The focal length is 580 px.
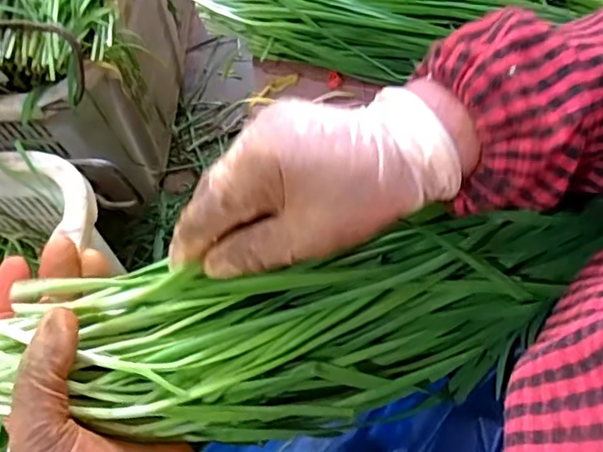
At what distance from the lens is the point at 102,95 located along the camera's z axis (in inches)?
27.42

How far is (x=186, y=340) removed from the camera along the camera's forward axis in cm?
29.7

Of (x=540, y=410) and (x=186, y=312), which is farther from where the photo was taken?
(x=186, y=312)

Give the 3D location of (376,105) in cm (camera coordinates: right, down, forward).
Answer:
(3.8, -6.1, 29.2)

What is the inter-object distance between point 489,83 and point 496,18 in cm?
5.3

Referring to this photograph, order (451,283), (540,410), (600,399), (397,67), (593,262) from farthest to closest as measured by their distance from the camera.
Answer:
(397,67) → (451,283) → (593,262) → (540,410) → (600,399)

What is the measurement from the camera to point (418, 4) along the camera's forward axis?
0.61m

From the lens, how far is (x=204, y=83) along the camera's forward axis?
1.02 m

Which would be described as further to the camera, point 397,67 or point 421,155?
point 397,67

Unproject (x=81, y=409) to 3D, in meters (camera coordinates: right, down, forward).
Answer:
(-0.104, 0.086, 0.276)

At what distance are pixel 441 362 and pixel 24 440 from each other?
0.22m

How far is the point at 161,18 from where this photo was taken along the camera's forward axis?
847 mm

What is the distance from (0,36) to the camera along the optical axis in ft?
1.91

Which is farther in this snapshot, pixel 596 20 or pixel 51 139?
pixel 51 139

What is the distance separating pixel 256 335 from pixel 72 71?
424 millimetres

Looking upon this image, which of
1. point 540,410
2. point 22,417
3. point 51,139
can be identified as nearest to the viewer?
point 540,410

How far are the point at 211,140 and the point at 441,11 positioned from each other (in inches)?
18.63

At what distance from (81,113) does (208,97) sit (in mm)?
355

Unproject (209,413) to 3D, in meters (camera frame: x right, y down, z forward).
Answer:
(-0.046, 0.093, 0.291)

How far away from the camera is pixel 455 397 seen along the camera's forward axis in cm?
35.8

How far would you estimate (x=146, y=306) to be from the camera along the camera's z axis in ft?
0.98

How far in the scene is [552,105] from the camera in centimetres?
26.7

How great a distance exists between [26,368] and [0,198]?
16.66 inches
